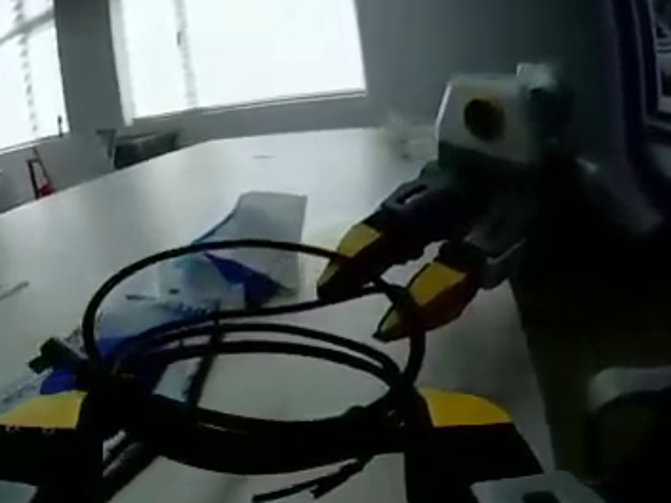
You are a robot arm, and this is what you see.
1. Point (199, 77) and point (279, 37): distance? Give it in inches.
~25.4 in
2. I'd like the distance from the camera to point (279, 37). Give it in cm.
~220.5 cm
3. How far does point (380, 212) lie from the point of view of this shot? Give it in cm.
~25.1 cm
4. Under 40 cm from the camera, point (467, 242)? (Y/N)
Y
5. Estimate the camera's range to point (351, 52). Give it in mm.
~2148 mm
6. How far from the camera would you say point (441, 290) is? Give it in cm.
~19.3 cm
